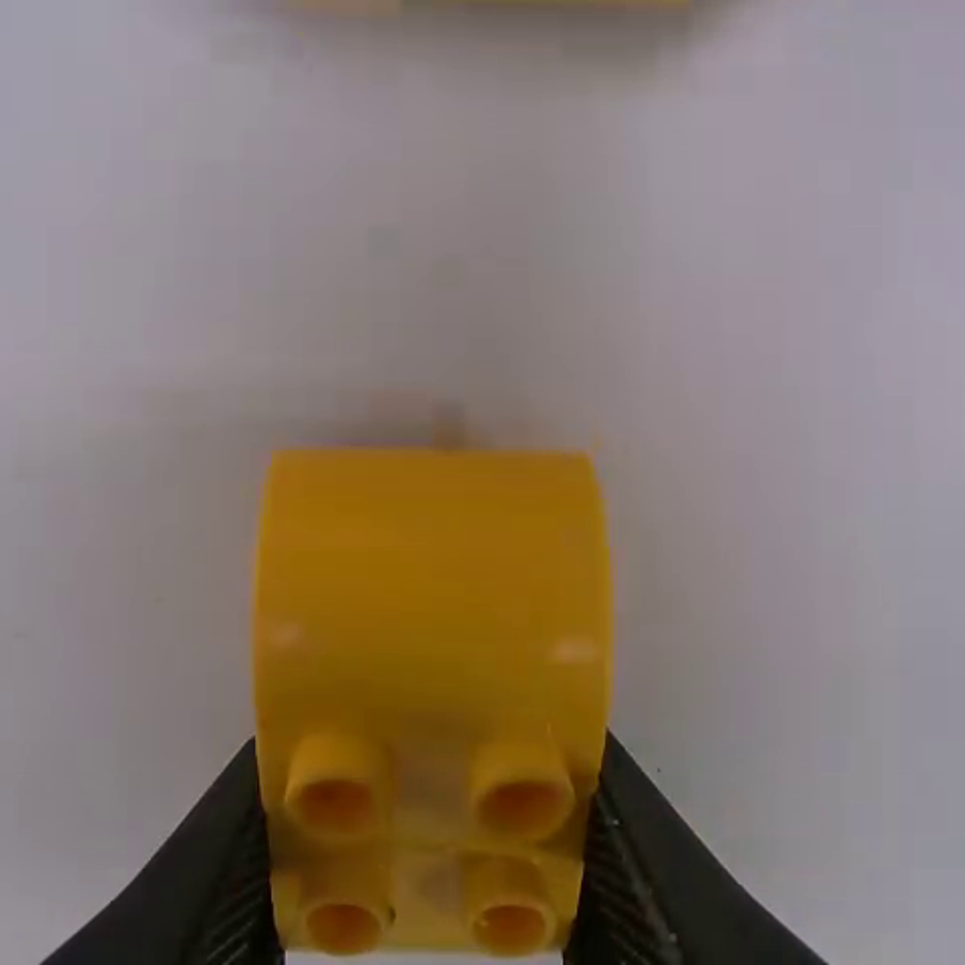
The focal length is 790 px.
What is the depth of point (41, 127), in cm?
8.1
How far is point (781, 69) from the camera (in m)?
0.08
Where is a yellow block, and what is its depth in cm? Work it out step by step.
Pixel: (433, 652)
Opposite edges: (256, 702), (608, 702)
Span in pixels = 608 − 256 = 352 px
Real span ≈ 3.1 cm
Distance from the camera = focal length × real span ÷ span in pixels = 790 × 3.1 ÷ 352 = 7.0 cm
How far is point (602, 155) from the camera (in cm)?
7.9
